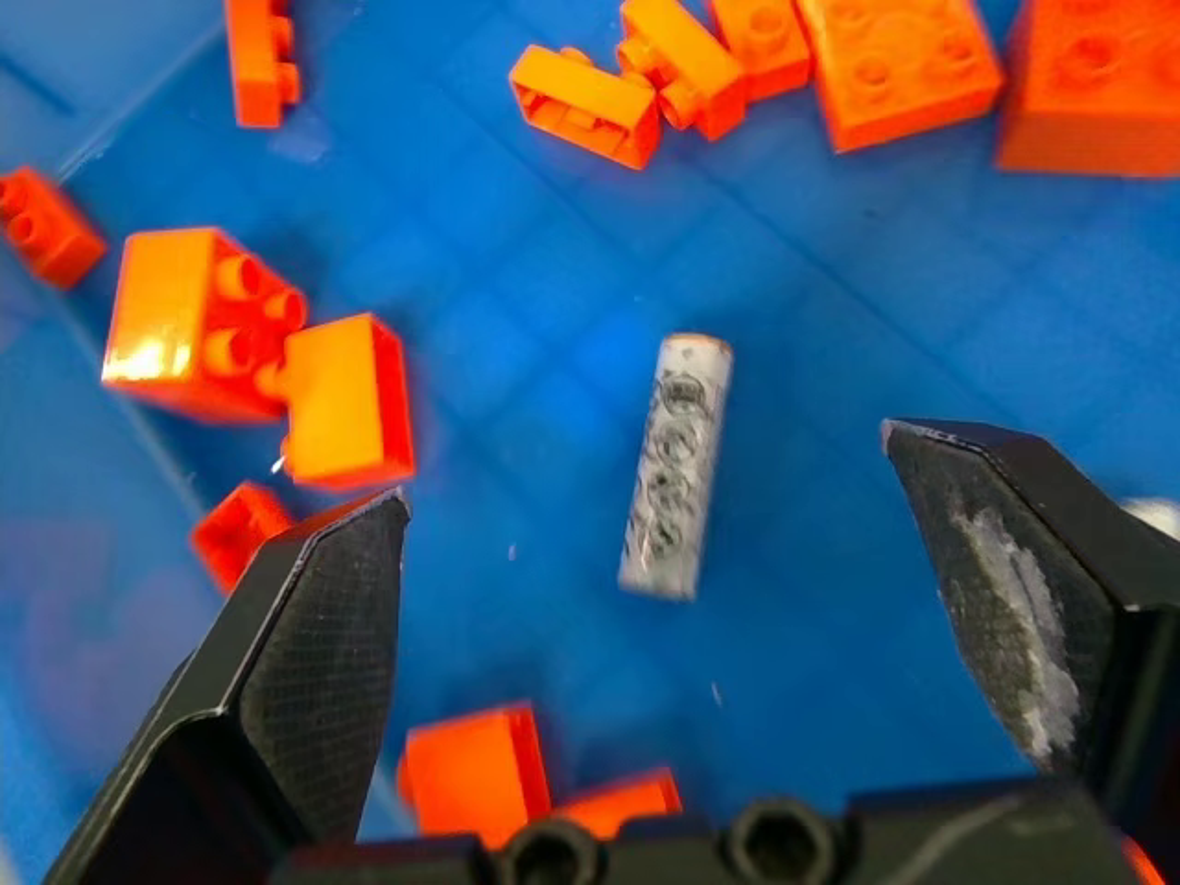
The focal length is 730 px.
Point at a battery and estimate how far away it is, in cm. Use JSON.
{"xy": [672, 465], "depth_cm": 13.0}
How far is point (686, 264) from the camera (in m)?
0.151
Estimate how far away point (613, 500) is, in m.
0.141
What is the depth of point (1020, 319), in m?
0.139
